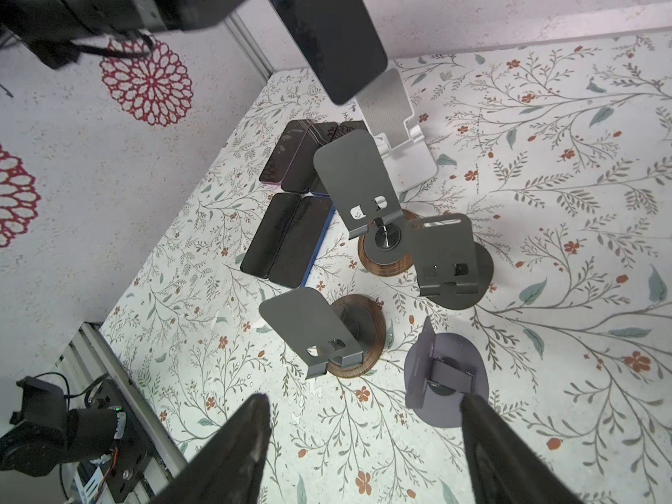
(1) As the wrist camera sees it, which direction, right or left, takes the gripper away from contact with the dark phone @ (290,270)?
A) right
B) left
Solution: A) right
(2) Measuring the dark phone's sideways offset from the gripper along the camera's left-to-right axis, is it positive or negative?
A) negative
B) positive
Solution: A) negative
